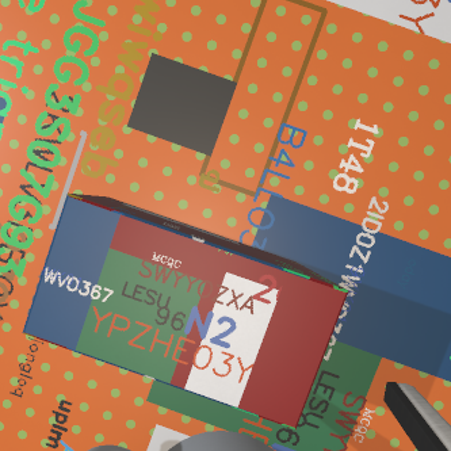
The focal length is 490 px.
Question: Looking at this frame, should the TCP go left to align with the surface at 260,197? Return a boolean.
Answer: false

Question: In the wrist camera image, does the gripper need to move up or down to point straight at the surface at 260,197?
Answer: up

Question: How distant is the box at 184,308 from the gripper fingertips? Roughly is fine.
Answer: approximately 4 centimetres

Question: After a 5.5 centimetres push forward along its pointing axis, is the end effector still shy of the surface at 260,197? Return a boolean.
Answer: true

